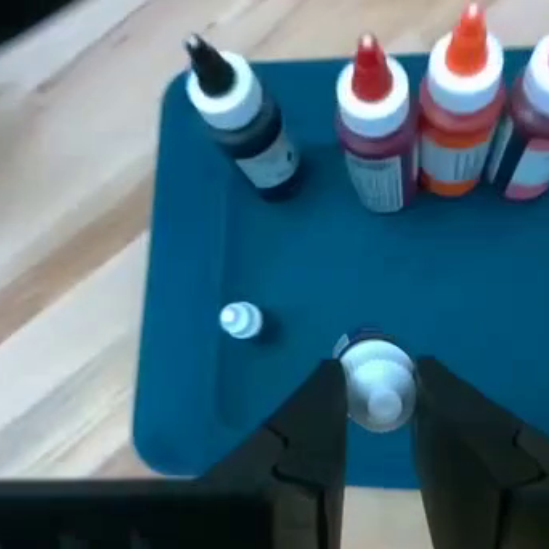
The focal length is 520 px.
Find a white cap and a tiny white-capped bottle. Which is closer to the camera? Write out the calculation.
White cap: pixel (376, 411), depth ≈ 9.4 cm
Tiny white-capped bottle: pixel (239, 321), depth ≈ 24.7 cm
Depths: 9.4 < 24.7
Closer to the camera: white cap
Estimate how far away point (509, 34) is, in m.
0.296
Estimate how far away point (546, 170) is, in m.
0.240
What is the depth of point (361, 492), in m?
0.269
